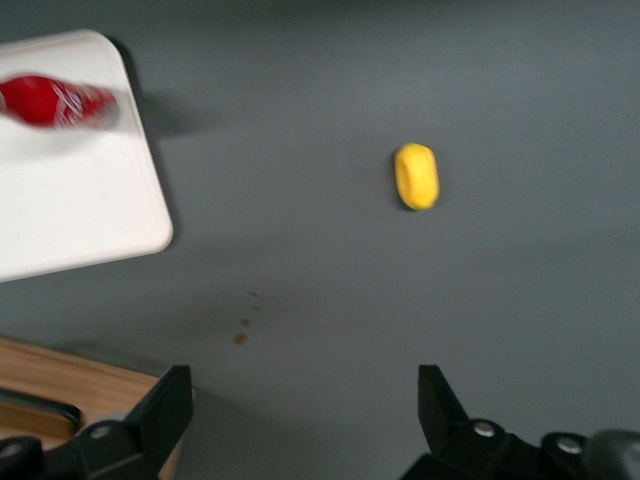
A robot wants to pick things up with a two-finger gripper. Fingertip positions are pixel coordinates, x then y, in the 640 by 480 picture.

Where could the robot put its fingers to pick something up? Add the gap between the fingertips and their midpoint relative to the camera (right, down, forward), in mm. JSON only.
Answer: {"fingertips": [[389, 180], [437, 171]], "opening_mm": 62, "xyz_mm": [112, -80, 484]}

